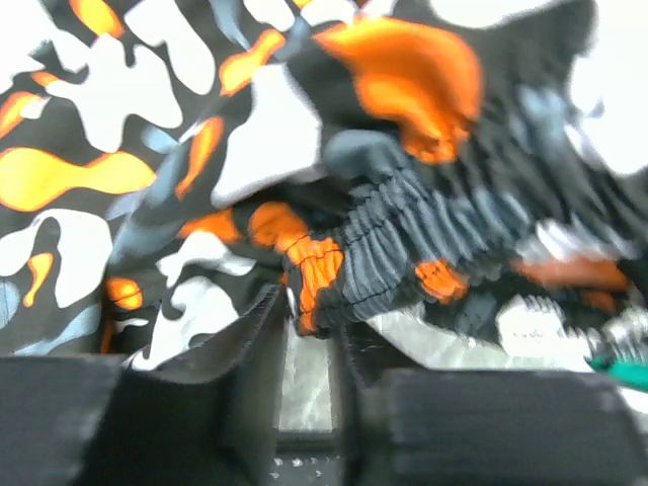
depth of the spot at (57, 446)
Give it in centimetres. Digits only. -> 3.0
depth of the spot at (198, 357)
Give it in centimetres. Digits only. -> 7.9
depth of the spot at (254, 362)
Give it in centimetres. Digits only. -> 8.9
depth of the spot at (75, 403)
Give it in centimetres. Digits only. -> 3.2
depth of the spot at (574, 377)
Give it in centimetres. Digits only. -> 3.3
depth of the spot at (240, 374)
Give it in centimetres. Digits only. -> 7.5
